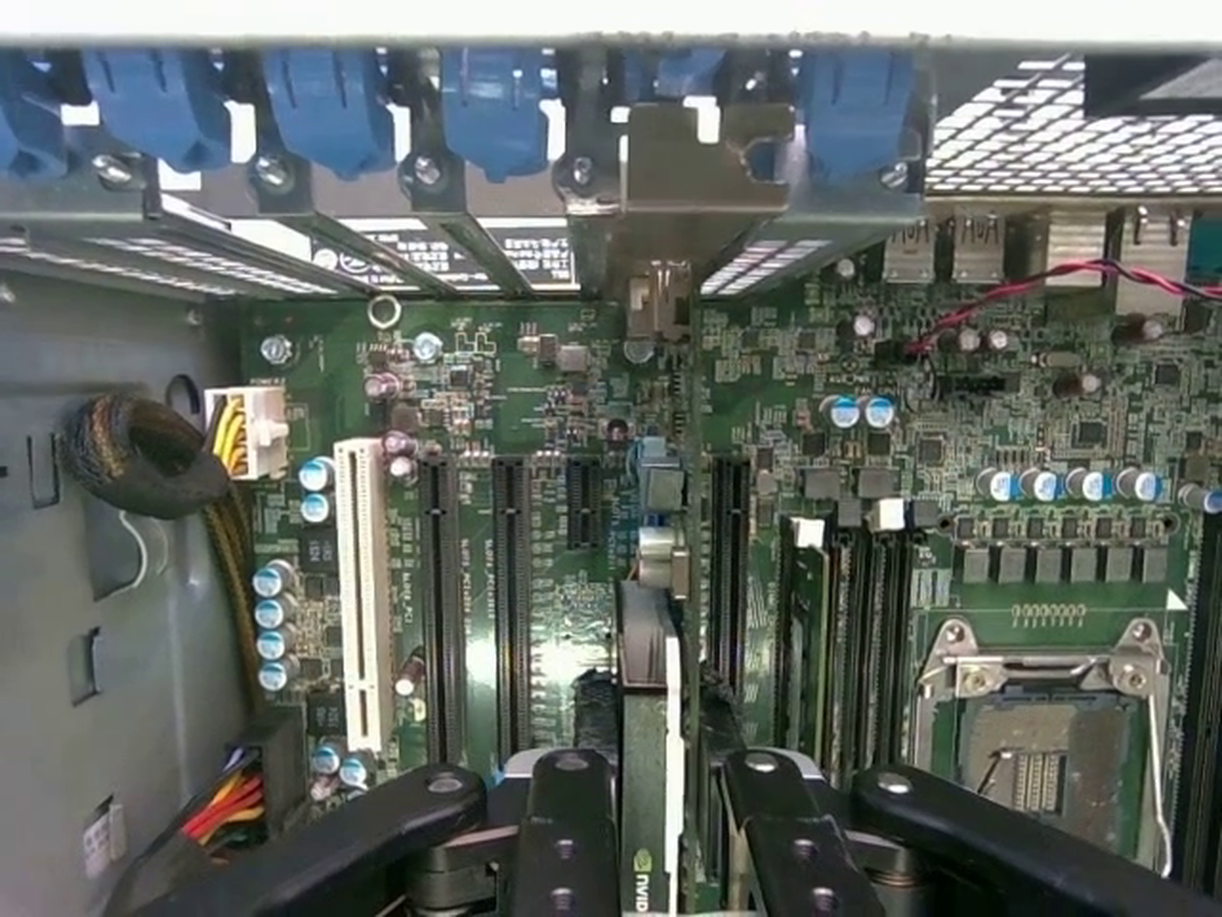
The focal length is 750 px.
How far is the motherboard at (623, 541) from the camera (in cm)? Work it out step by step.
Physical size ~ 27.3 cm
Edge pixels: (255, 516), (1196, 581)
Apparent size = sqrt((1196 - 255)**2 + (581 - 516)**2) = 943 px
Depth = focal length * physical size / apparent size = 750 * 27.3 / 943 = 21.7 cm
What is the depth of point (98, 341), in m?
0.159
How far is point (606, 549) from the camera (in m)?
0.215
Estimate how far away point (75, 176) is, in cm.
9.6
